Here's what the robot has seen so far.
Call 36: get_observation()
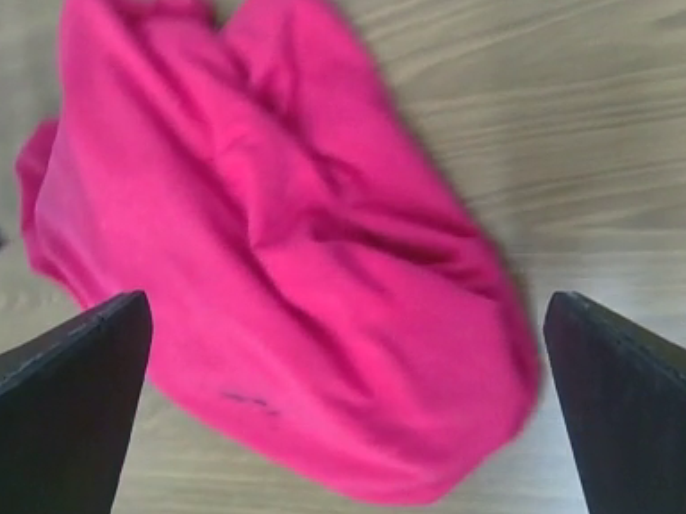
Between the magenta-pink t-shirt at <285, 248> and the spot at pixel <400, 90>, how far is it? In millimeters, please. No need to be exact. 97
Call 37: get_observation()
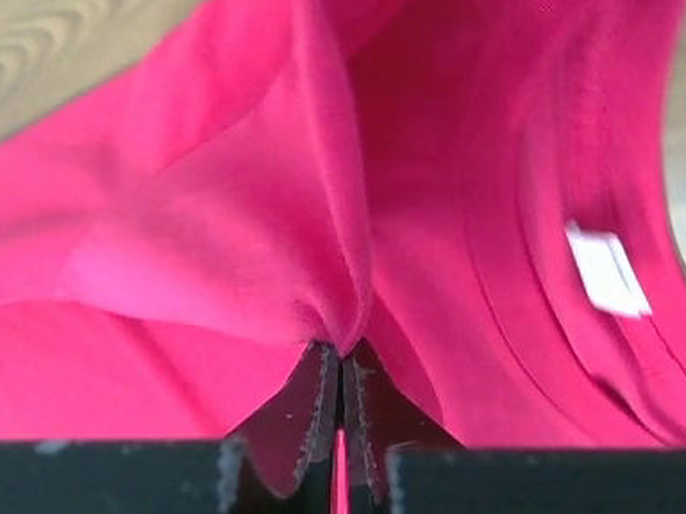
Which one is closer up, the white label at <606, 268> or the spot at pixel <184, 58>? white label at <606, 268>
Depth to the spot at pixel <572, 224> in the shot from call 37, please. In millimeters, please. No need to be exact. 230
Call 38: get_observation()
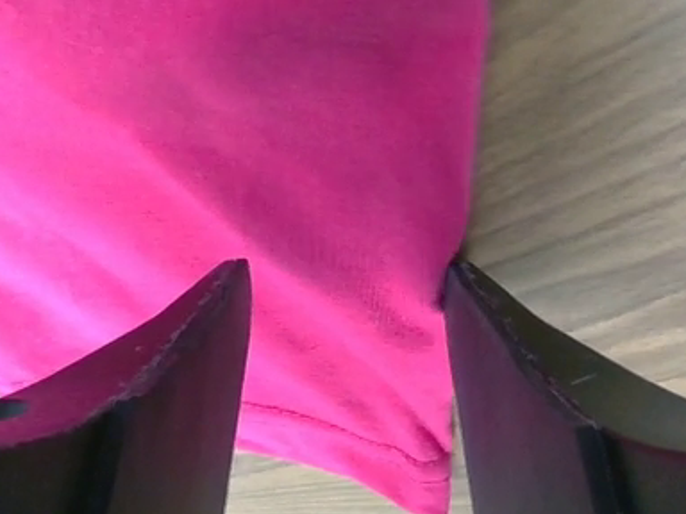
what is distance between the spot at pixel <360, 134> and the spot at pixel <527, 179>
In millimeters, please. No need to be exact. 34
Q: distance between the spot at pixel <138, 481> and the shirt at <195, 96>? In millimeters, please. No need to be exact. 83
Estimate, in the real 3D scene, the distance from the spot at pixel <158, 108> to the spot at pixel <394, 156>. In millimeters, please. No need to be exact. 51
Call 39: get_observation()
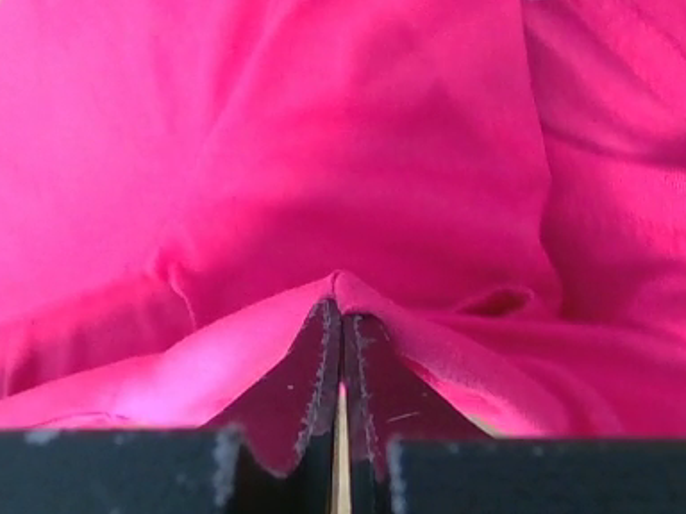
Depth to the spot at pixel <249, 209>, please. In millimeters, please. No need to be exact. 247
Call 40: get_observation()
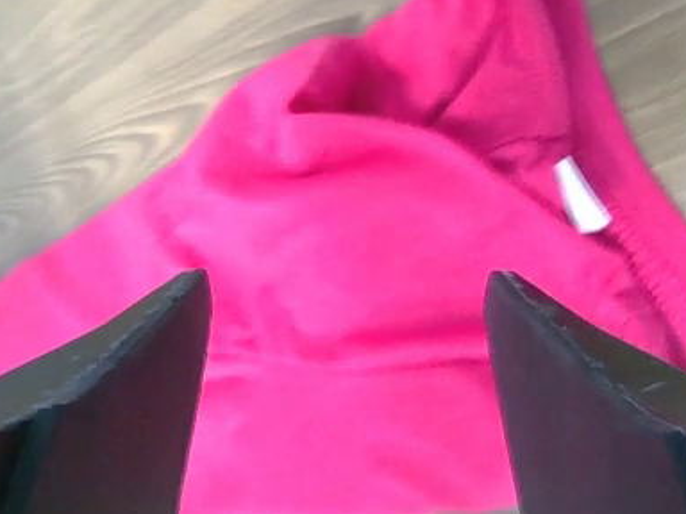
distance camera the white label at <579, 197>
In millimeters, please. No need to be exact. 258
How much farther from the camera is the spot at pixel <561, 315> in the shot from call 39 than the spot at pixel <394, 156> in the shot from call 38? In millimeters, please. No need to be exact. 80
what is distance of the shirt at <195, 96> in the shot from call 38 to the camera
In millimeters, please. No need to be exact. 138
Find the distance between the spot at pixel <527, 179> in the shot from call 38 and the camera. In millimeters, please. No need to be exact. 134
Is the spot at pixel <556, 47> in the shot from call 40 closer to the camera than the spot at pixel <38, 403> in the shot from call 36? No
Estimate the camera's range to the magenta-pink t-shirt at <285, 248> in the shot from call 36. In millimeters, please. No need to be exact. 329
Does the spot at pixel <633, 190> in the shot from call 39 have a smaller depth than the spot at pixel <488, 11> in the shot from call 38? No
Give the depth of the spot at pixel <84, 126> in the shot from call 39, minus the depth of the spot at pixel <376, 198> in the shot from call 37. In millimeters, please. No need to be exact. 45
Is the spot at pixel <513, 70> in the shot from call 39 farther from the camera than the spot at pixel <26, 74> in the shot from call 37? No
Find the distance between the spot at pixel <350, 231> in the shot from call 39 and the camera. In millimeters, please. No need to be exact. 234
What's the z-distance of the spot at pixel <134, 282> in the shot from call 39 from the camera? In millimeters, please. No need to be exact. 315
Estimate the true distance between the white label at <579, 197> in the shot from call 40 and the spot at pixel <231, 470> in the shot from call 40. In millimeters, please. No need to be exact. 224
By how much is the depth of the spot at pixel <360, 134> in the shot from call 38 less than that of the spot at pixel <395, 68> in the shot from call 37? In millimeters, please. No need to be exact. 101
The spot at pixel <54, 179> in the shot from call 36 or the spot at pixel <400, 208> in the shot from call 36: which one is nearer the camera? spot at pixel <400, 208> in the shot from call 36
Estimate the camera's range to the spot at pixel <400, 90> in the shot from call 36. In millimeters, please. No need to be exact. 340
